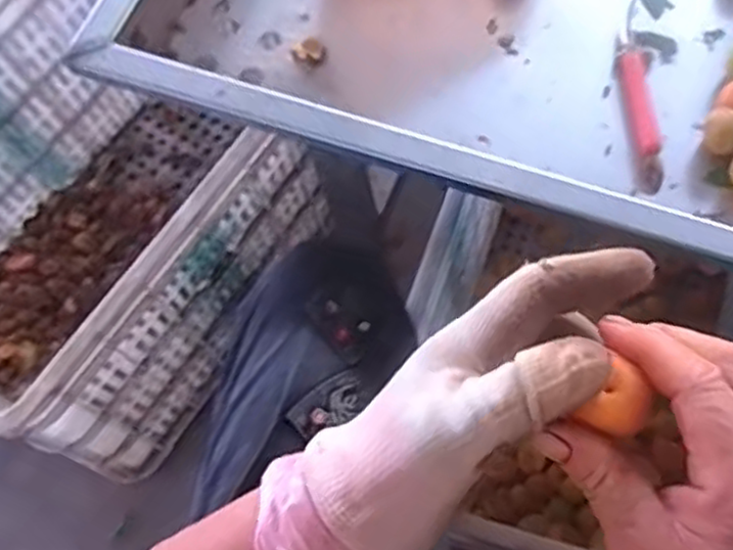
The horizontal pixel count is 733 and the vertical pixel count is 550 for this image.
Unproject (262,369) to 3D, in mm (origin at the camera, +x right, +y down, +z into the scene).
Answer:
(-72, 72, 575)

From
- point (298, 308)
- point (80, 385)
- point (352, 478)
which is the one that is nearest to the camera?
point (352, 478)

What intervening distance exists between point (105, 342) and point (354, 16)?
0.380 metres

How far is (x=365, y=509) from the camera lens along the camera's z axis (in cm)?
26.4

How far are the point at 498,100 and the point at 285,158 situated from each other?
325 millimetres

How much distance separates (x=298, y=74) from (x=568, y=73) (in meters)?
0.228

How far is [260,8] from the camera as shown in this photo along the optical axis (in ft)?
2.343

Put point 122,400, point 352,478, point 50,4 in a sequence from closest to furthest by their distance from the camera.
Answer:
point 352,478, point 122,400, point 50,4

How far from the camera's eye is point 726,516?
0.223 meters

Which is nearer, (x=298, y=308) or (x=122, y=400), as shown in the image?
(x=298, y=308)

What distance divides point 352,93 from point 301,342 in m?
0.225

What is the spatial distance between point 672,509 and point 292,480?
0.456 feet

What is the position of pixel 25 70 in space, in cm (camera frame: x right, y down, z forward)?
(-38.0, -22.9, 101.3)

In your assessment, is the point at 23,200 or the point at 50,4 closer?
the point at 50,4

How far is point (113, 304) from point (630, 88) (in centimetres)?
50.2

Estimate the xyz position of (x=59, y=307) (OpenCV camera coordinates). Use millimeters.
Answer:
(-368, 48, 1038)

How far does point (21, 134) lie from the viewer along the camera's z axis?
1.053 metres

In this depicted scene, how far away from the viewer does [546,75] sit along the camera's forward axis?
0.649m

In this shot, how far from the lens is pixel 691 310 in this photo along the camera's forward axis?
3.040 ft

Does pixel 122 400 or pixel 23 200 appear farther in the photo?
pixel 23 200

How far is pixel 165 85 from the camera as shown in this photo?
617 mm

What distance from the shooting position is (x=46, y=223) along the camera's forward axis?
1.106 meters

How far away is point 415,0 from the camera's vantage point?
699 mm
